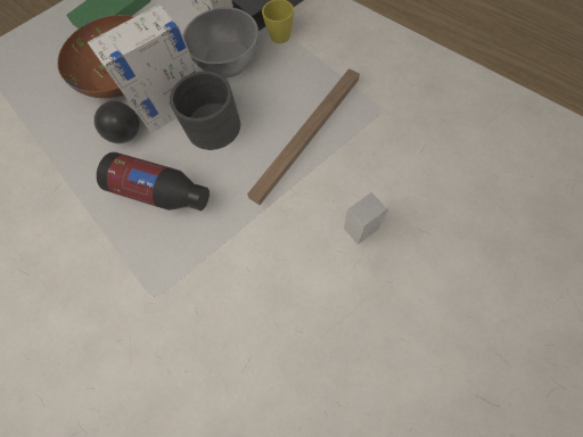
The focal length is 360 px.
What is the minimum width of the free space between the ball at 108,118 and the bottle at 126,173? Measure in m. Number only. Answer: 0.024
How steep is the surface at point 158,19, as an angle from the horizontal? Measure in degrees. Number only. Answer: 0
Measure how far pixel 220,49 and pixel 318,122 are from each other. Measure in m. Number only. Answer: 0.205
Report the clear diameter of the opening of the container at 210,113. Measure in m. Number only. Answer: 0.068
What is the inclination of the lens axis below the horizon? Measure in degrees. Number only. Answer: 68
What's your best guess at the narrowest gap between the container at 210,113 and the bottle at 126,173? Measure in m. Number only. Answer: 0.052
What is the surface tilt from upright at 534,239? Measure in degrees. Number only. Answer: 90
